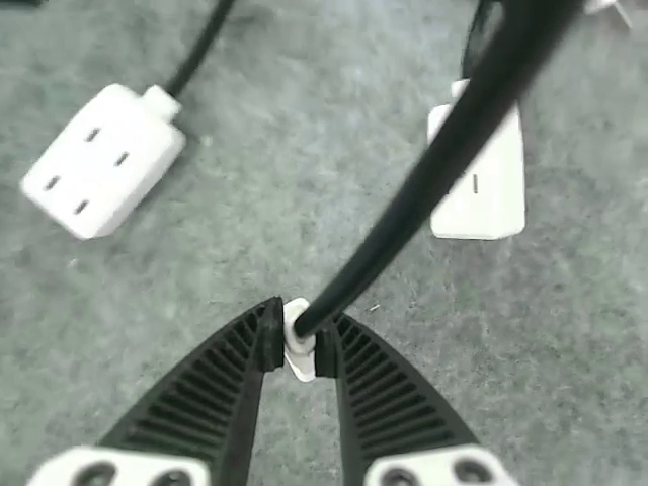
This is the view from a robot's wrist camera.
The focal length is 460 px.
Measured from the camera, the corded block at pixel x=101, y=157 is 16 cm away.
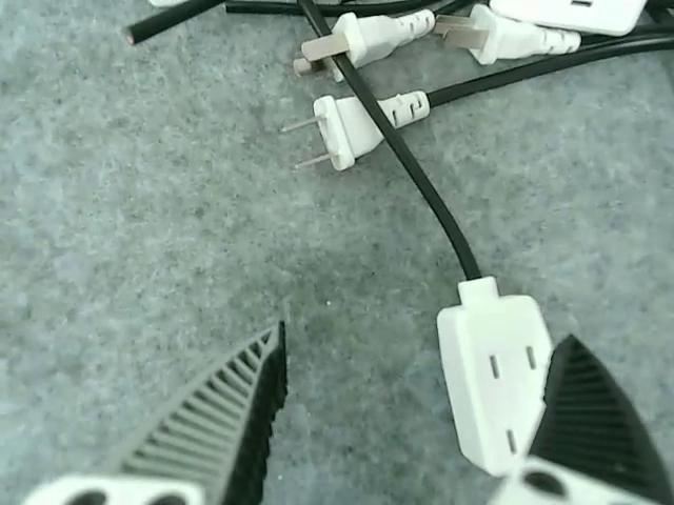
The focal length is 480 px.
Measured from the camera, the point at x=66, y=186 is 15 cm away.
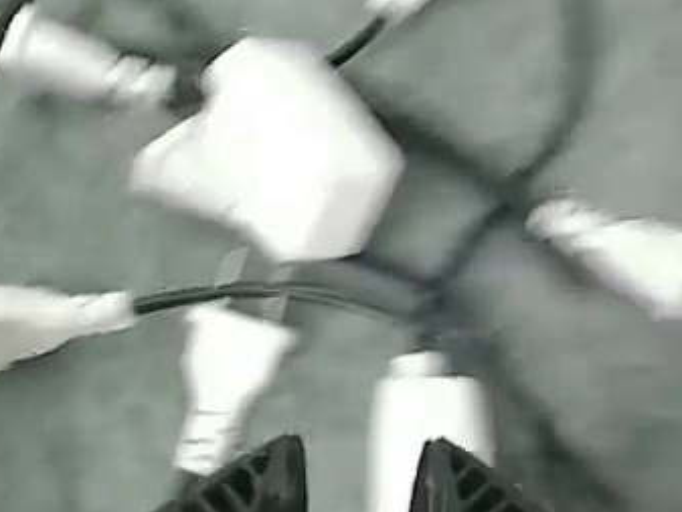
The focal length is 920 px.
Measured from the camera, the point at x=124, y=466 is 21 cm away.
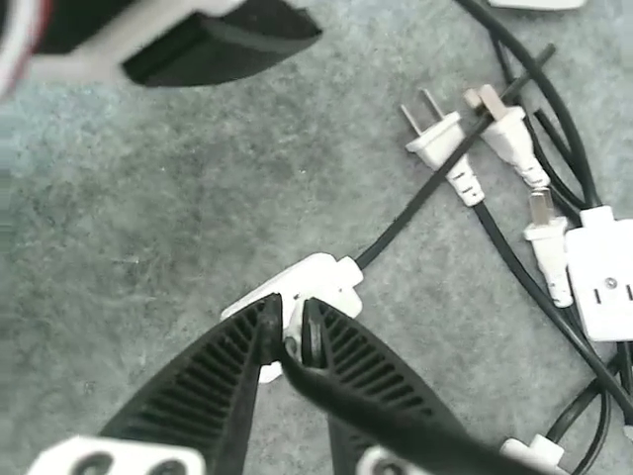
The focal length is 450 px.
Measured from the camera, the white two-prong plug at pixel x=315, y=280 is 17 cm away.
